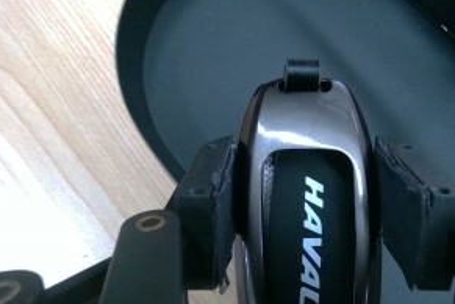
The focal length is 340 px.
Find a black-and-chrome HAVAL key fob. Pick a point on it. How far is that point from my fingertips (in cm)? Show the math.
Where the fingertips would meet: pixel (303, 163), depth ≈ 11.2 cm
Black-and-chrome HAVAL key fob: pixel (307, 249), depth ≈ 8.4 cm
Ahead = object depth − fingertip depth = 8.4 − 11.2 = -2.8 cm
Right of the fingertips ≈ -0.1 cm
Down from the fingertips ≈ 2.0 cm
Total distance = √(ahead² + right² + down²) = √((-2.8)² + (-0.1)² + 2.0²) = 3.4 cm
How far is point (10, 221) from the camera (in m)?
0.165
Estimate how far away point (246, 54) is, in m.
0.179
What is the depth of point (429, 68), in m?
0.174
